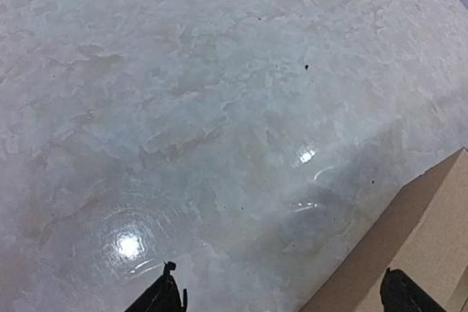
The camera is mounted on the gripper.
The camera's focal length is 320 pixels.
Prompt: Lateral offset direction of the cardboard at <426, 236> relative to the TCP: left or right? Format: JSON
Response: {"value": "right"}

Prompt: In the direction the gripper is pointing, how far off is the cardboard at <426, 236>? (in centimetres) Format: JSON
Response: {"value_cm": 7.3}

